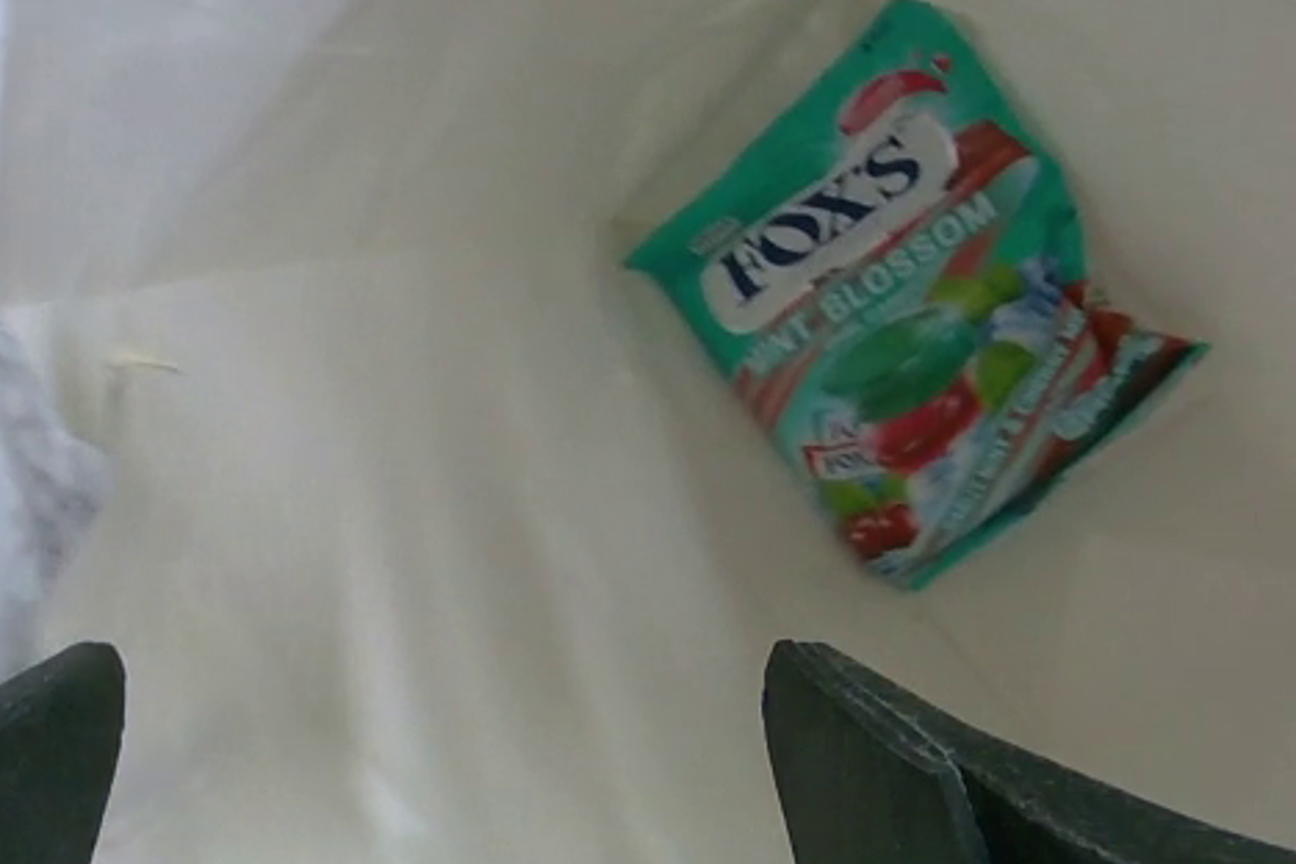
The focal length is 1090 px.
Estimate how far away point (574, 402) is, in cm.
37.9
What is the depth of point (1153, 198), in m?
0.306
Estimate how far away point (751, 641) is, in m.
0.365
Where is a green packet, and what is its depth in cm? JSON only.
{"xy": [879, 272], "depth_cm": 35.9}
